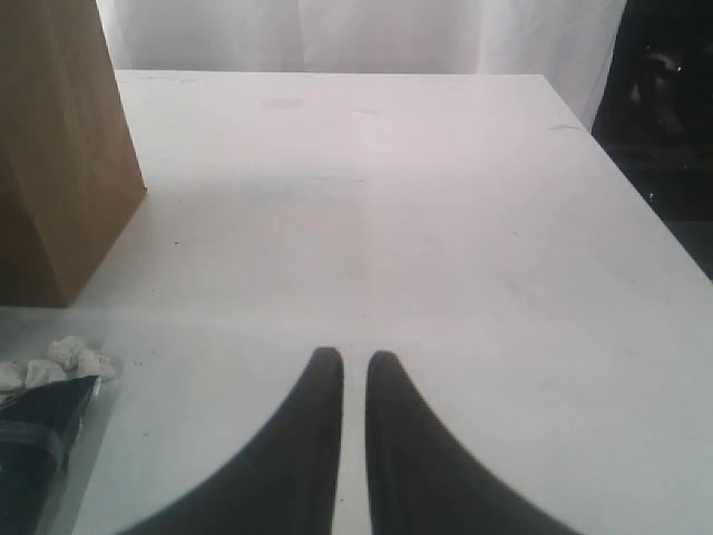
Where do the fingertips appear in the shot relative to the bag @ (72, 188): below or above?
Below
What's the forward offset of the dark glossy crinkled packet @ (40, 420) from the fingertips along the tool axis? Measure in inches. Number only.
4.5
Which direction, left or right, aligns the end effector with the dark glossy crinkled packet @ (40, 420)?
left
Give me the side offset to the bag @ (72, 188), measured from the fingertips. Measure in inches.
left by 7.0
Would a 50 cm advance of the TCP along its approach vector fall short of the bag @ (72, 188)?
No
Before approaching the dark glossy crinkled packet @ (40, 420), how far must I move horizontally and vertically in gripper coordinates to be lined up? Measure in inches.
left by 5.7 / down by 3.8
